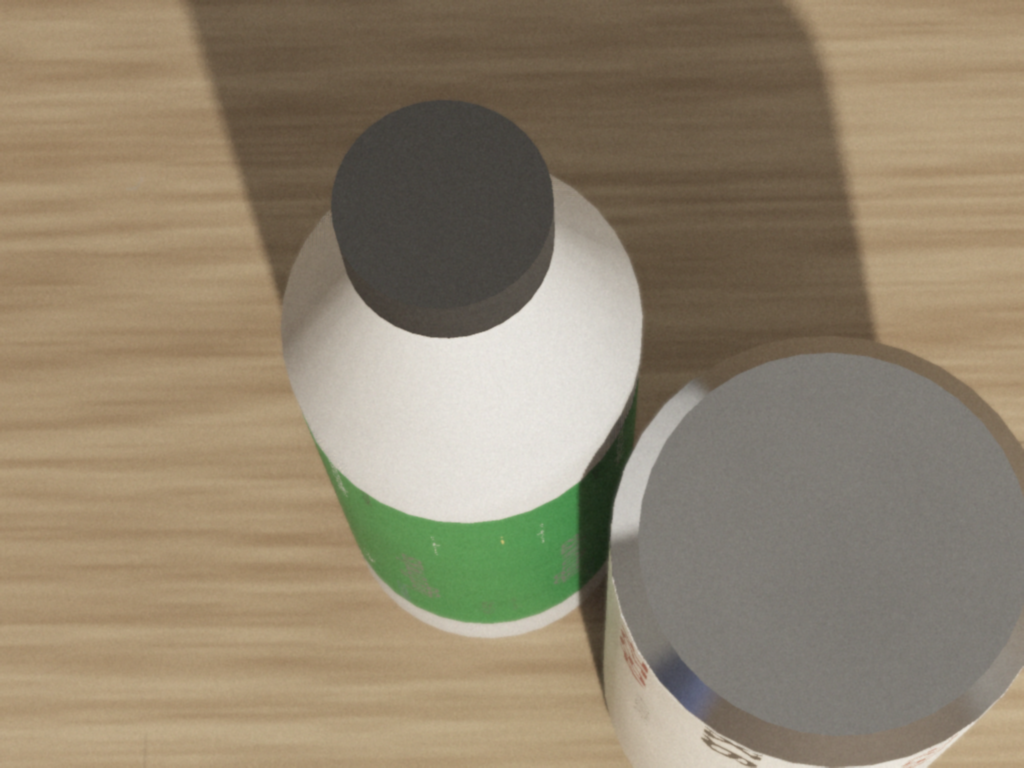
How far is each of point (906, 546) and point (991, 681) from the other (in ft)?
0.076

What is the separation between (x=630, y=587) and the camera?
0.346 meters

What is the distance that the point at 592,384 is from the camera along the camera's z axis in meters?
0.349

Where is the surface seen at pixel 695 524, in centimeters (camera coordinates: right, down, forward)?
(2.7, 2.1, 34.6)

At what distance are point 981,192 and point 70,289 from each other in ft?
0.631

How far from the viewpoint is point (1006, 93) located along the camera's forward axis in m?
0.496

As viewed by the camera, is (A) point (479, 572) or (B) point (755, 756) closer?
(B) point (755, 756)

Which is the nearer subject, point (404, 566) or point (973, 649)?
point (973, 649)

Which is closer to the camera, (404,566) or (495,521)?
(495,521)

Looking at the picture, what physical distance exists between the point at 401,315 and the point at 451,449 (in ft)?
0.118

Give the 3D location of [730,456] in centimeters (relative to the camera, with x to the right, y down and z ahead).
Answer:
(3.3, 1.1, 34.9)

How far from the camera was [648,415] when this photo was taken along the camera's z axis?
1.567ft

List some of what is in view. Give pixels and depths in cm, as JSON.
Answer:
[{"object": "bottle", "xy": [467, 368], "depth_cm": 33.2}]

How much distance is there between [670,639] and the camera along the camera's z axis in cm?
34.1

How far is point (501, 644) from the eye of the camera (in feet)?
1.526

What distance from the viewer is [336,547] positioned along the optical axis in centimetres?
47.2

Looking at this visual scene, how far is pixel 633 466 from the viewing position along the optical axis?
1.154ft

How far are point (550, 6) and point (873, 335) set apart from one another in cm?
10.0
